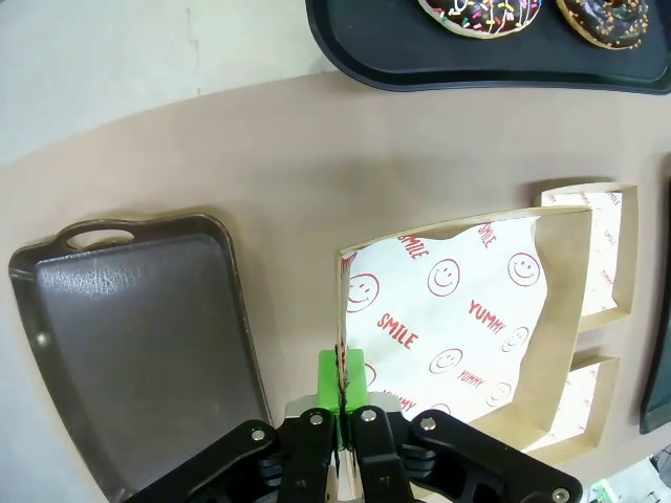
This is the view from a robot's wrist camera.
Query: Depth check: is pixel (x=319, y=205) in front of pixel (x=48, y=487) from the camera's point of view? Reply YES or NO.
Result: YES
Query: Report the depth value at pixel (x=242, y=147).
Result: 32.0 centimetres
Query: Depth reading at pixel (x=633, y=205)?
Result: 32.8 centimetres
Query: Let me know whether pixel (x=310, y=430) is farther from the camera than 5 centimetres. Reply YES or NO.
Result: YES
